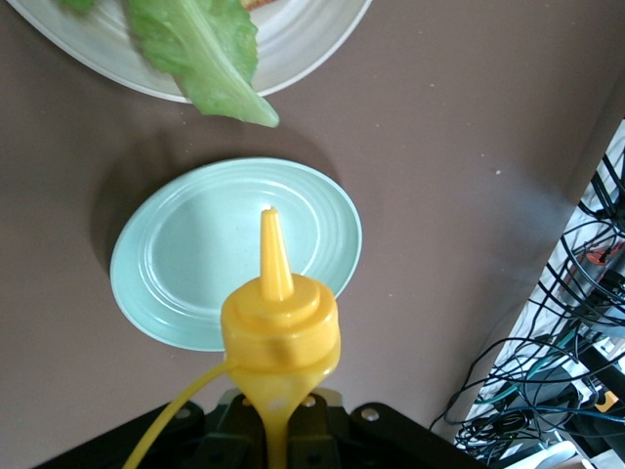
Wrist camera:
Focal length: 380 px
Q: I'd like the distance from the camera to the point at (301, 188). Tell me briefly.
A: Close to 293 mm.
Q: Estimate the camera's range to the yellow squeeze bottle at pixel (278, 327). Tell me briefly.
A: The yellow squeeze bottle at pixel (278, 327) sits about 106 mm away.
Q: How far into the scene is the point at (26, 156), counting from the camera? Tell me briefly.
A: It's 223 mm away.
Q: Of the two, the point at (156, 106) and the mint-green plate at pixel (186, 264), which one is farther back? Tell me briefly.
A: My answer is the mint-green plate at pixel (186, 264).
Q: Which is the more distant of the point at (230, 133) and the point at (121, 78)? Tell me briefly.
A: Probably the point at (230, 133).
Q: The point at (164, 228) — depth? Tell me briefly.
A: 273 mm from the camera.
Q: What's the camera depth reading for the point at (519, 302)? Tell me briefly.
A: 577 mm, roughly.
Q: From the mint-green plate at pixel (186, 264), how far is the yellow squeeze bottle at pixel (278, 327)? Tell me briefly.
A: About 219 mm apart.
